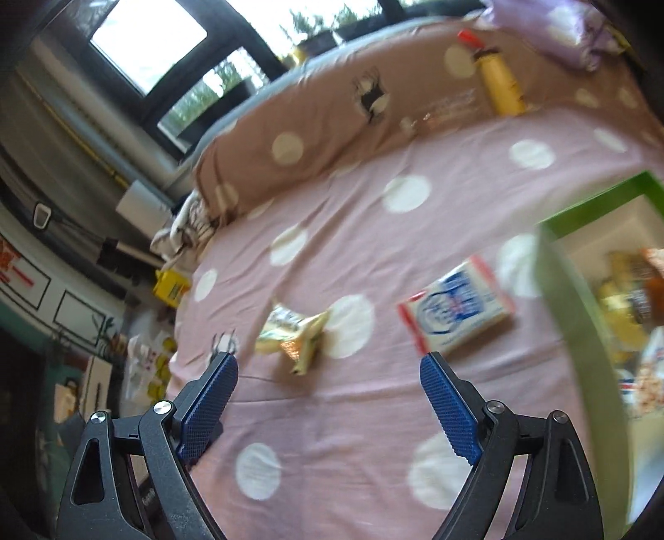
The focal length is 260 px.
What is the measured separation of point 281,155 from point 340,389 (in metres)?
0.449

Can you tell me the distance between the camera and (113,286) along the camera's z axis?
5.397 feet

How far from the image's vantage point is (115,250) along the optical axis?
897 mm

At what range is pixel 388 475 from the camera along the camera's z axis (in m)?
0.165

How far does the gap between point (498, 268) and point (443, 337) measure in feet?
0.293

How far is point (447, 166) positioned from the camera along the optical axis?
11.89 inches

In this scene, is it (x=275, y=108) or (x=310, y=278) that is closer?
(x=310, y=278)

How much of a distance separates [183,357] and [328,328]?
284 mm

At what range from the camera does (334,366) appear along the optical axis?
9.77 inches

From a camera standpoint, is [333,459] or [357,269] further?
[357,269]

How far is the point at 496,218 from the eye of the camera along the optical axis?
0.230m

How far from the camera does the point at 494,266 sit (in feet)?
0.687

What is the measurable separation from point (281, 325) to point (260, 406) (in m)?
0.103

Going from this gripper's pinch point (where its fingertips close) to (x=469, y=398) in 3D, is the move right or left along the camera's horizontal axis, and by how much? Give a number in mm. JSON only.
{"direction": "right", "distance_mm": 47}

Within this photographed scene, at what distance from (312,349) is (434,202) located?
0.224 metres

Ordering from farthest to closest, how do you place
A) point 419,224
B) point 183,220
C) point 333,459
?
point 183,220, point 419,224, point 333,459

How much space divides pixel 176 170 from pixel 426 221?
1.193 m

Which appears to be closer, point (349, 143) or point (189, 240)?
point (349, 143)

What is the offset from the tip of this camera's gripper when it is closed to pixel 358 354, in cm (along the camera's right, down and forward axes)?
(2.7, 3.2, 11.4)

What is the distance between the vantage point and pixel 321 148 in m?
0.454

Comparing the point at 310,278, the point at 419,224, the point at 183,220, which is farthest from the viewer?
the point at 183,220

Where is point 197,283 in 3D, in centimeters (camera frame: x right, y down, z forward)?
(-27.0, -0.3, 47.4)

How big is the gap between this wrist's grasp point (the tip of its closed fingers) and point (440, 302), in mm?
128

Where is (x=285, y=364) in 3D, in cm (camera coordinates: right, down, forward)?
(-5.1, 9.0, 28.0)

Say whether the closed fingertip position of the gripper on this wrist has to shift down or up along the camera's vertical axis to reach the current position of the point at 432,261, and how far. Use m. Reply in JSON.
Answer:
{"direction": "up", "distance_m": 0.060}

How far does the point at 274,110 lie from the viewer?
1.359 feet

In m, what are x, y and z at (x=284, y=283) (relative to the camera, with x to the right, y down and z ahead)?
(-0.061, -0.001, 0.336)
